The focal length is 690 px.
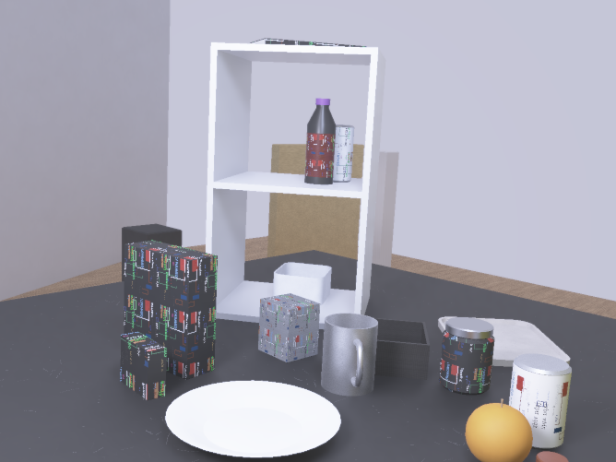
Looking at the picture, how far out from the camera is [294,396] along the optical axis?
3.293 ft

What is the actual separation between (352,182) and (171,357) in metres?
0.599

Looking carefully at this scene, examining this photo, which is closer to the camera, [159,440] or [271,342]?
[159,440]

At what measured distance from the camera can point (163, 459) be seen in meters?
0.837

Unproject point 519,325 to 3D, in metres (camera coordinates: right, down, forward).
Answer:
(0.448, 0.199, 1.471)

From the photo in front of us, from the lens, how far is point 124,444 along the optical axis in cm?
87.0

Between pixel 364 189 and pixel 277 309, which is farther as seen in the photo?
pixel 364 189

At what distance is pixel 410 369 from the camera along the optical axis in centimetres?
114.4

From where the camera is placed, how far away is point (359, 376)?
3.342 feet

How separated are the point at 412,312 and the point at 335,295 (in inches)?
7.14

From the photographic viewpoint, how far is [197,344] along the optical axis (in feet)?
3.586

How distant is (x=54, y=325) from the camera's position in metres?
1.309

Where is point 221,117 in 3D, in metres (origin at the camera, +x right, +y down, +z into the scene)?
(-0.174, -0.230, 1.390)

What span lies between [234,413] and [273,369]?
19.2 cm

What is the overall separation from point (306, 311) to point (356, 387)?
0.613 feet

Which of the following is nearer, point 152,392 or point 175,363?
point 152,392

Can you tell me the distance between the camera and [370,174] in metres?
1.328
